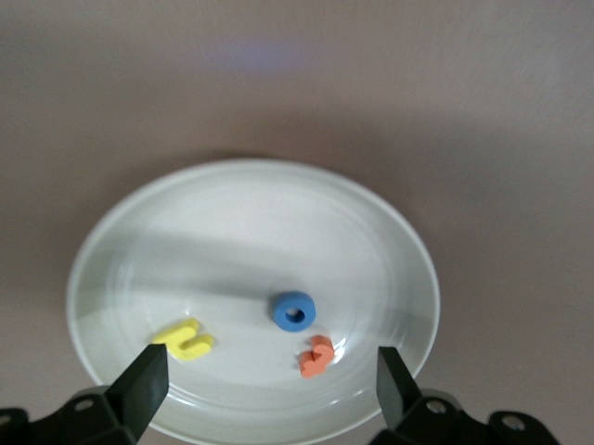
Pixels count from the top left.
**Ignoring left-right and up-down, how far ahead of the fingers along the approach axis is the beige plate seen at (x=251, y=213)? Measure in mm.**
About 32 mm

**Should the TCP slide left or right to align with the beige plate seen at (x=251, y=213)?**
Left

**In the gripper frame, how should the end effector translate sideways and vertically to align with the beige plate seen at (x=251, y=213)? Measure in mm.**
14 mm to the left; 62 mm up

